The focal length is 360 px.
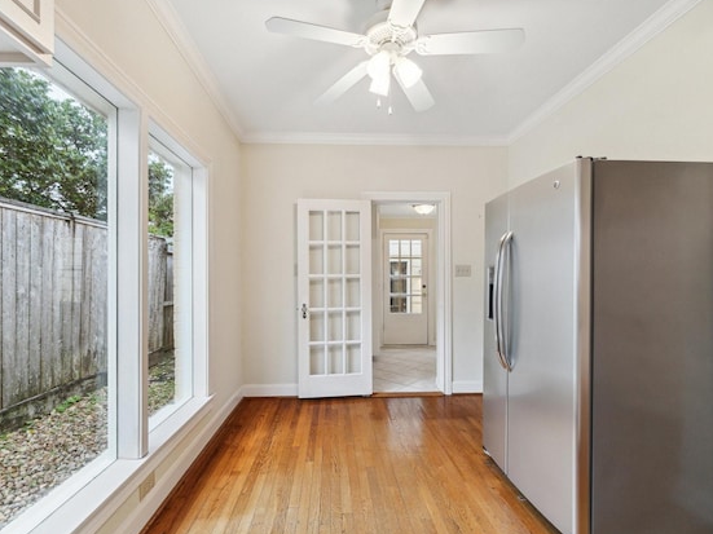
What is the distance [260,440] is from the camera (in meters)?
2.65

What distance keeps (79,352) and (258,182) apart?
95.5 inches

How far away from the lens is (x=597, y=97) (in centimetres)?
250

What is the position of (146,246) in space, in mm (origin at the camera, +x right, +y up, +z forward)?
(-1005, 99, 1734)

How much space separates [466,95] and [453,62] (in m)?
0.51

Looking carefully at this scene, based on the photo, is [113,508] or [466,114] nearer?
[113,508]

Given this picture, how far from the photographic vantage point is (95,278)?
62.0 inches

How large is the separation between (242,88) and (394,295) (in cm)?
443

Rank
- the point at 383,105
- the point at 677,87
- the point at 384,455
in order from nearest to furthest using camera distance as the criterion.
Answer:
1. the point at 677,87
2. the point at 384,455
3. the point at 383,105

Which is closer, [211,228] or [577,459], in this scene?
[577,459]

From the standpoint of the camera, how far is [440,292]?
3.74 metres

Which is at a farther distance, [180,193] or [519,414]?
[180,193]

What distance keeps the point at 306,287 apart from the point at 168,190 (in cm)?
154

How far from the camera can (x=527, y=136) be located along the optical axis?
343 centimetres

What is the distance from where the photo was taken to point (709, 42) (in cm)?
175

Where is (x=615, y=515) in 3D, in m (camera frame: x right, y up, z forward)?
(1.08, -1.03, 1.52)

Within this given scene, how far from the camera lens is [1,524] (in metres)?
1.15

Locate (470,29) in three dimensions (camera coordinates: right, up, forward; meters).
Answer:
(0.64, 1.34, 2.05)

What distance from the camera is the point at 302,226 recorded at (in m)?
3.49

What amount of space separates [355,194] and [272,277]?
117cm

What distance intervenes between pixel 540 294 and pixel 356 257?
2083 millimetres

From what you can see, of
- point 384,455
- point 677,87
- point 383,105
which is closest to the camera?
point 677,87

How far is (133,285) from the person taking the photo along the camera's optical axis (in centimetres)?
167
